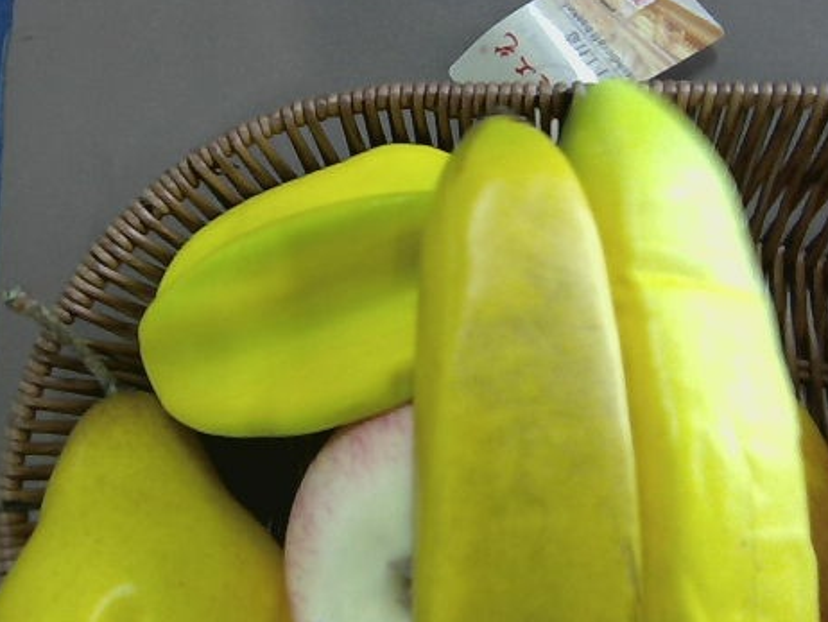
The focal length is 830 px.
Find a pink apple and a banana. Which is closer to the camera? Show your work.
Pink apple: pixel (348, 549), depth ≈ 17.4 cm
Banana: pixel (527, 565), depth ≈ 12.7 cm
Compare the depths: 12.7 < 17.4
Closer to the camera: banana
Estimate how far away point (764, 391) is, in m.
0.153
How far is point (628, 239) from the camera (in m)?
0.158
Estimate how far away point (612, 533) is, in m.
0.130
